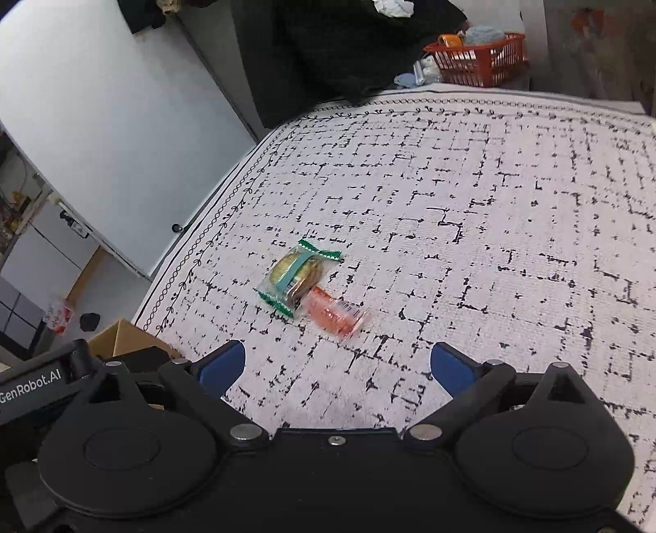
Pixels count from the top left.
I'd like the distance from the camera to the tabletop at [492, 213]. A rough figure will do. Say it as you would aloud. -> Two hundred sixty millimetres
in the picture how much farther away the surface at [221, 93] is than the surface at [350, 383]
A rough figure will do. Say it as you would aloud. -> One thousand one hundred fourteen millimetres
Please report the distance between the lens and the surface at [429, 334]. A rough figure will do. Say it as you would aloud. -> Two hundred twenty-five millimetres
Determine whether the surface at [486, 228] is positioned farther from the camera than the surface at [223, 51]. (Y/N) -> N
